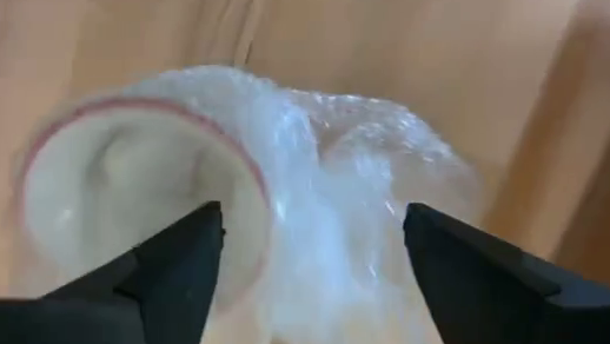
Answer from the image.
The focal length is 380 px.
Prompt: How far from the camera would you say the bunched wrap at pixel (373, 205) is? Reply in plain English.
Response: Seen from the camera, the bunched wrap at pixel (373, 205) lies at a depth of 9.5 in.

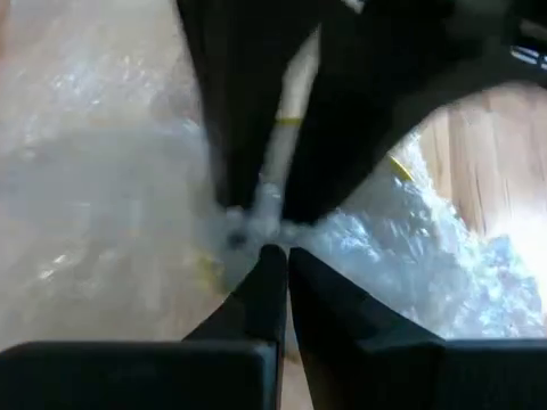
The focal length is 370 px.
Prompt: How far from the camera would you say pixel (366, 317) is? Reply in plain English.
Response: Seen from the camera, pixel (366, 317) lies at a depth of 2.6 in.

